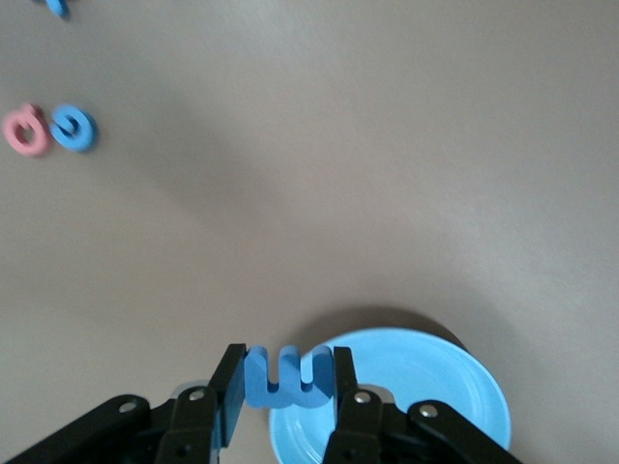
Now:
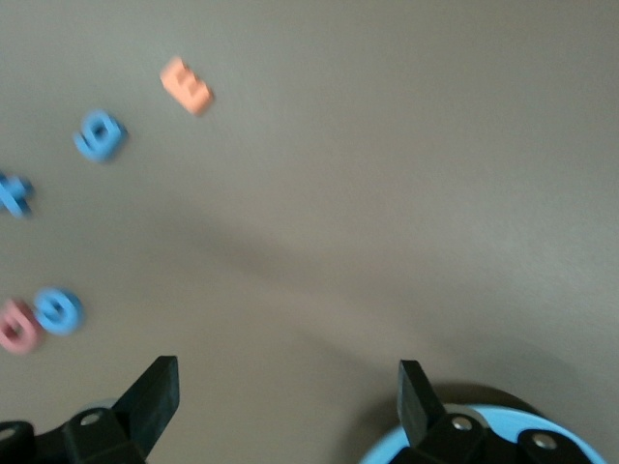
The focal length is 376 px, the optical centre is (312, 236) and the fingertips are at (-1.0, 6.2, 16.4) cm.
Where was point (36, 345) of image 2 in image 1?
[42, 152]
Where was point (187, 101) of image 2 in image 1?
out of view
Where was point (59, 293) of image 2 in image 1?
[79, 112]
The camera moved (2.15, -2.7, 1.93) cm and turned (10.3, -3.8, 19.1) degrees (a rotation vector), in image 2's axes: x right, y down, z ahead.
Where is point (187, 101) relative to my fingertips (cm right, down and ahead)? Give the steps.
Same point in image 1: out of view, so can't triangulate
Depth by eye ≈ 25.6 cm
Right of the camera = (x - centre x) × depth / focal length = (187 - 312) × 25.6 / 376 = -8.5 cm
Down from the camera = (y - centre y) × depth / focal length = (101 - 236) × 25.6 / 376 = -9.2 cm
Offset = (right, down, depth) - fingertips = (-8.5, -9.2, 25.6) - (-1.0, 6.2, 16.4) = (-7.5, -15.4, 9.2) cm
Between the fingers? no
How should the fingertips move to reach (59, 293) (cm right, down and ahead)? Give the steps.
Same point in image 1: (79, 112)
Lens distortion: small
With the camera's turn undone = (79, 112) rotated by (-10.3, 3.8, -19.1) degrees = (102, 258)
Shift in x = 102 - 59 = 43 px
Pixels from centre = 102 - 312 = -210 px
Depth = (focal length × move right - pixels from centre × move ahead) / shift = (376 × 2.15 - (-210) × 1.93) / 43 = (808.4 - (-405.3)) / 43 = 1213.7 / 43 = 28.2 cm
Right of the camera ≈ -19.2 cm
Down from the camera ≈ 4.3 cm
Offset = (right, down, depth) - fingertips = (-19.2, 4.3, 28.2) - (-1.0, 6.2, 16.4) = (-18.2, -1.9, 11.8) cm
Between the fingers? no
